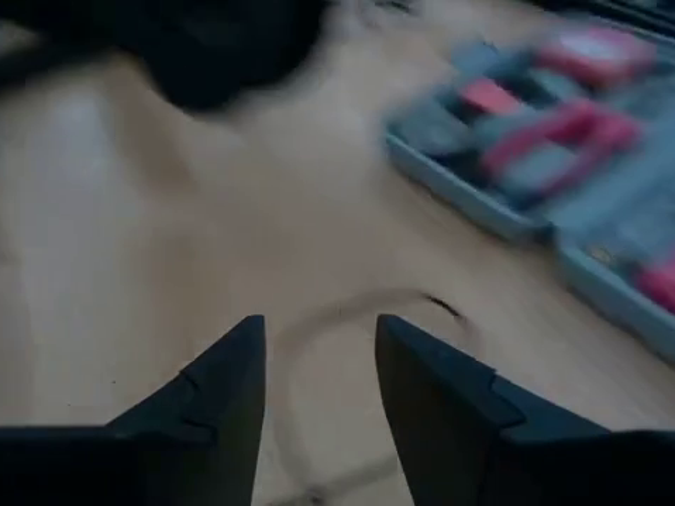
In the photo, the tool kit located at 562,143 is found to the right of the gripper.
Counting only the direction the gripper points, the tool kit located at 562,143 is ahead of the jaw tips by 18.0 centimeters.
